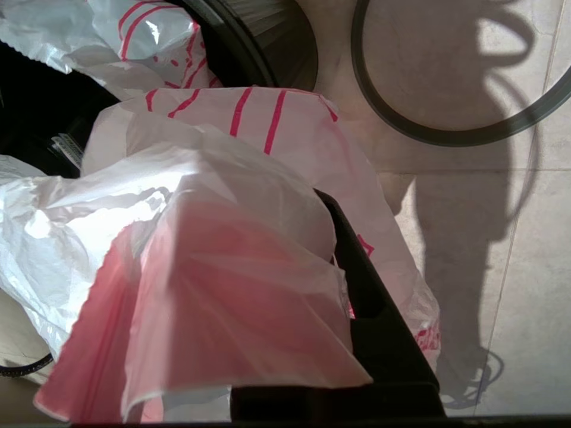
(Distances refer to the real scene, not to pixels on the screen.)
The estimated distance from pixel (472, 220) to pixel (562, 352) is 11.5 inches.
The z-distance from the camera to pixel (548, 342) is 24.7 inches.
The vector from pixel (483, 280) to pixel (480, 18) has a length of 14.6 inches.
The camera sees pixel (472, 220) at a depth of 21.7 inches.
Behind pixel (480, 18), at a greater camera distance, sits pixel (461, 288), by 7.7 inches.
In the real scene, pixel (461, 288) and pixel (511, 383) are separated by 9.4 inches, point to point.
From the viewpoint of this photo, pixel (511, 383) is 27.4 inches away.
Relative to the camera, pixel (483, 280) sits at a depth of 23.5 inches.
